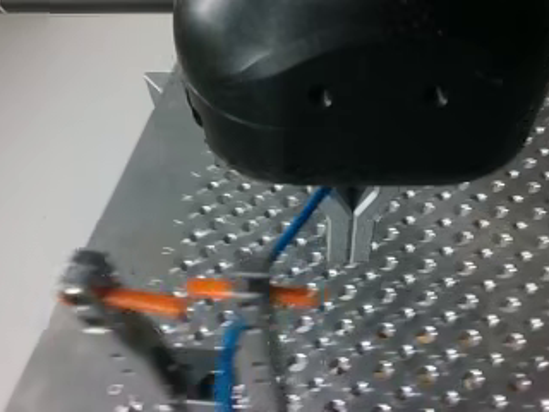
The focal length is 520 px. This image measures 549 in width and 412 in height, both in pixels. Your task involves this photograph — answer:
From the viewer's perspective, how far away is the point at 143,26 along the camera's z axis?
53.2cm

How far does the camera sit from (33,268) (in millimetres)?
305

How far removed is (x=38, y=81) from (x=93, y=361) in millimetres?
283

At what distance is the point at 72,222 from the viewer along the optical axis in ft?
1.06

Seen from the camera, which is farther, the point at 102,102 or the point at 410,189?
the point at 102,102

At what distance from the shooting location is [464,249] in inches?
10.85

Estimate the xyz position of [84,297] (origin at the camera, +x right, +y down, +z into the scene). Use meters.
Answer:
(-0.030, 0.015, 0.085)

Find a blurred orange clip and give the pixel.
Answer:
[208, 287]

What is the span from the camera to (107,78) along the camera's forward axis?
44.7cm

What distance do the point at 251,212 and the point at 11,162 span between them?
179 mm

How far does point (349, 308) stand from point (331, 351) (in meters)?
0.03

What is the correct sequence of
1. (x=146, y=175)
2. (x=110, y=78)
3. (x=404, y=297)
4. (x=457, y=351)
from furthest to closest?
1. (x=110, y=78)
2. (x=146, y=175)
3. (x=404, y=297)
4. (x=457, y=351)

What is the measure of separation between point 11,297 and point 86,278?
0.24 metres

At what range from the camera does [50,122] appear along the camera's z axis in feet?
1.31

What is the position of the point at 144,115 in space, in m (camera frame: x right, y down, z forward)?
(-0.097, -0.067, 0.401)

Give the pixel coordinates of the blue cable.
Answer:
[295,229]

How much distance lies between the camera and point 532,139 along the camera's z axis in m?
0.32

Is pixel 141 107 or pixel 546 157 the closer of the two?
pixel 546 157

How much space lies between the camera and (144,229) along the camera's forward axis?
0.31m
